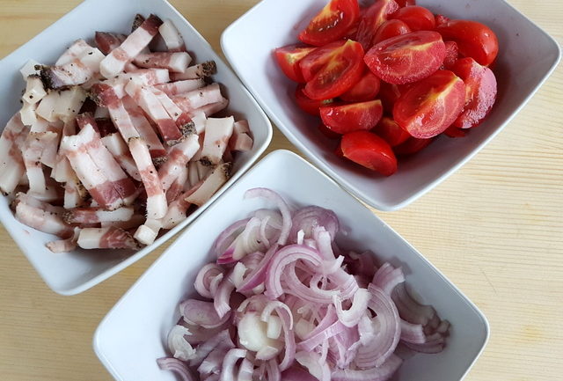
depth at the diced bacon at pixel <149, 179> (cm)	38
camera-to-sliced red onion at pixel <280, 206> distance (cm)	39
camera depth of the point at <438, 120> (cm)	38
